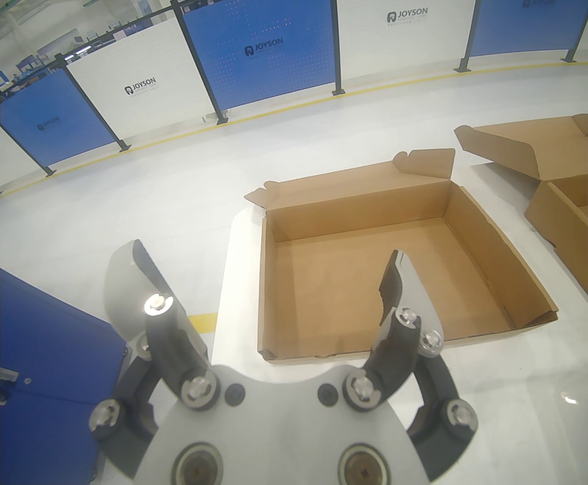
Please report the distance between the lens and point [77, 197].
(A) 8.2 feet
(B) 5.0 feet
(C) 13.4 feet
A
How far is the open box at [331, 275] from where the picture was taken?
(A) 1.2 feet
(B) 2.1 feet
A
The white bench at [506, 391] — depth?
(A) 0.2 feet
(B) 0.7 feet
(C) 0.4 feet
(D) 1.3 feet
B
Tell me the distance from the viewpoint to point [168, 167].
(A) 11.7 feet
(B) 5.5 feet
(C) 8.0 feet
C
